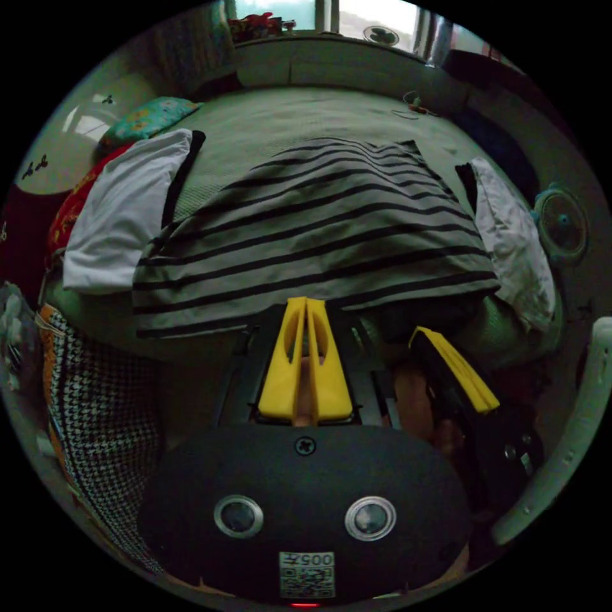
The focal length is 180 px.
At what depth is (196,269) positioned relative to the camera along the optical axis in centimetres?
26.2

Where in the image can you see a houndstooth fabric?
(95, 408)

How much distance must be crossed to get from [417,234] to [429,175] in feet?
0.782

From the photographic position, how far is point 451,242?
194mm

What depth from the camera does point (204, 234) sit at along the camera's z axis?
0.866ft

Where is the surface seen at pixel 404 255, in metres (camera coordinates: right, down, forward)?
(0.124, -0.072, 0.208)

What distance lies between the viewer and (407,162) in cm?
28.2

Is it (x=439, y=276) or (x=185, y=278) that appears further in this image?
(x=185, y=278)

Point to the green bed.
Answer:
(287, 121)

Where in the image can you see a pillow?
[143,118]

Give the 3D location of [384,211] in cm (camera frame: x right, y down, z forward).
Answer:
(10.6, -13.9, 21.7)

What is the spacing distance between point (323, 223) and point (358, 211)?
55mm

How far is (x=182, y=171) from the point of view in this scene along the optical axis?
0.289 m

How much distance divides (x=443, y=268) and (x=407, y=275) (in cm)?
5.2

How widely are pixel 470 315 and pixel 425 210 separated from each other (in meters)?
0.178

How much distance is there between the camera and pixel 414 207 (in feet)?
0.742

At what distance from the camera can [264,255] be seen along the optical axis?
0.856 ft

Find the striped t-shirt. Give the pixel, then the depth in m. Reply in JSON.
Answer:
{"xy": [319, 236], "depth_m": 0.253}

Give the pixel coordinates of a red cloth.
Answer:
(64, 213)

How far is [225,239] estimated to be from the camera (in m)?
0.266

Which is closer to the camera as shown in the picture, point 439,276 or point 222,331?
point 439,276
